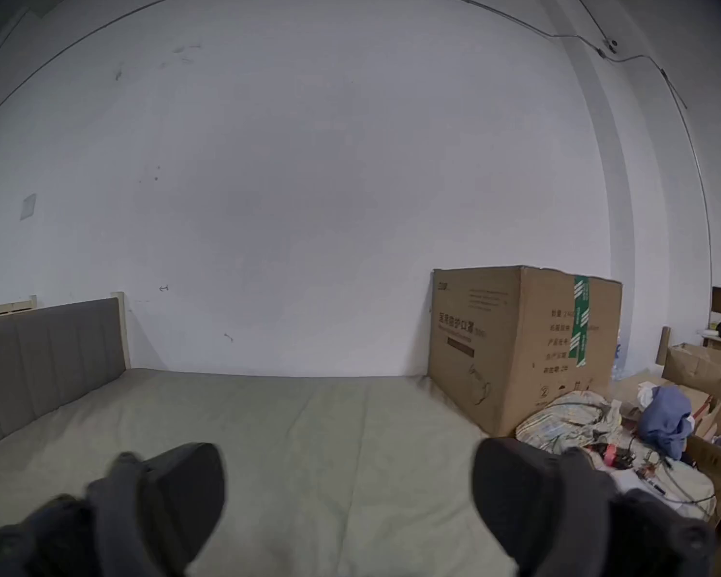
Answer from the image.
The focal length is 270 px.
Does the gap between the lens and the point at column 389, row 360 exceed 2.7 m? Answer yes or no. No
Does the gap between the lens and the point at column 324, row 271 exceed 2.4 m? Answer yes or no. No
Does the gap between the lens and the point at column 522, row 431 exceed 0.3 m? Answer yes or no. Yes
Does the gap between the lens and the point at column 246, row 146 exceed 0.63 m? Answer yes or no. Yes
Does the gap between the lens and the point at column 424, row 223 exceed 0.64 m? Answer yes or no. Yes
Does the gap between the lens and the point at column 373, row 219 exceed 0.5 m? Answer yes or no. Yes
